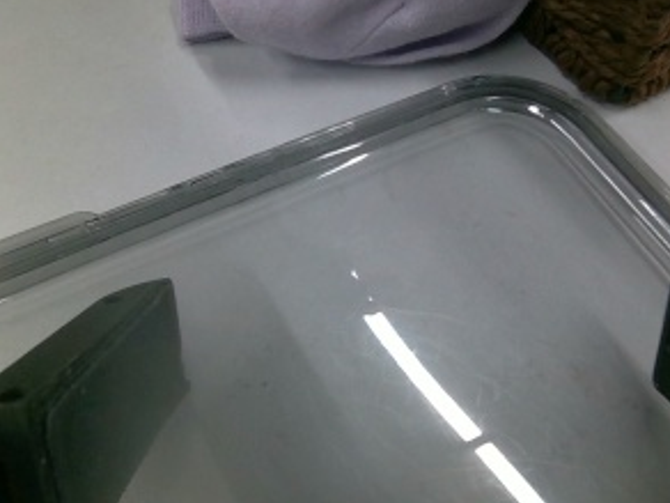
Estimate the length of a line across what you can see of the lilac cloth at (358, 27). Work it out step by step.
Real size ≈ 9.6 cm
Edges: (180, 27), (505, 27)
Size in pixels = 505 - 180 = 325 px
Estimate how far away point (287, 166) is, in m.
0.128
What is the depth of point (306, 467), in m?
0.095
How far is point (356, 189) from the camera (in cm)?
12.5
